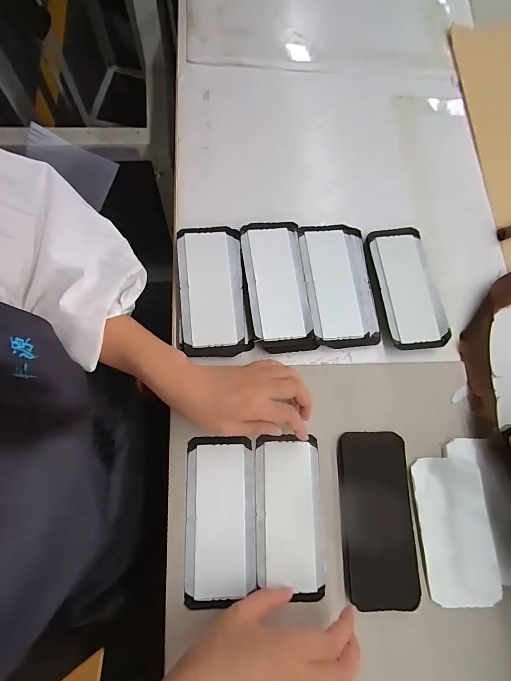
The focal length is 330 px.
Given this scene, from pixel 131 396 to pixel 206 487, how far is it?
0.17m

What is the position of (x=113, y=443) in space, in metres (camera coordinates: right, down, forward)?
(-0.168, 0.124, 0.381)

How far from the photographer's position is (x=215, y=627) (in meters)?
0.27

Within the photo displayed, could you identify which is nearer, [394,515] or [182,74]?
[394,515]

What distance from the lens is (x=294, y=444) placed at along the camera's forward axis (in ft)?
1.22

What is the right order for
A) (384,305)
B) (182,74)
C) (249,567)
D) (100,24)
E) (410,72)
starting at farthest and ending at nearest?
(100,24) → (410,72) → (182,74) → (384,305) → (249,567)

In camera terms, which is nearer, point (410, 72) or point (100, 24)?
point (410, 72)

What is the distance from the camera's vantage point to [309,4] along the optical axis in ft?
2.97

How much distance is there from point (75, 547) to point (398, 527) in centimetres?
31.3

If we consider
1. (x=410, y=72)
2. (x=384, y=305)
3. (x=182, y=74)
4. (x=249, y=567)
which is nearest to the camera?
(x=249, y=567)

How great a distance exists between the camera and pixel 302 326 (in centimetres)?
40.3

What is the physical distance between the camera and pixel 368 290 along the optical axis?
43.6 centimetres

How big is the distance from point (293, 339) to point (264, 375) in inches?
2.82

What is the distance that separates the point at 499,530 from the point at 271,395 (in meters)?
0.29

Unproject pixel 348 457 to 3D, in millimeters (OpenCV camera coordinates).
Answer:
(106, 135, 373)

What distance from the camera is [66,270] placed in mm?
319

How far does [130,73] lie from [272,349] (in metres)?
1.30

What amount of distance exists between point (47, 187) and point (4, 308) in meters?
0.16

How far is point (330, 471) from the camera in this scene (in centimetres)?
36.9

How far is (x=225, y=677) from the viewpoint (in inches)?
9.47

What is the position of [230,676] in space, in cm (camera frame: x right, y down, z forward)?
(-1.9, 26.2, 24.1)

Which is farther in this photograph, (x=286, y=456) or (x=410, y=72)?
(x=410, y=72)

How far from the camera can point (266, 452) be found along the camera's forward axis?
0.37 metres
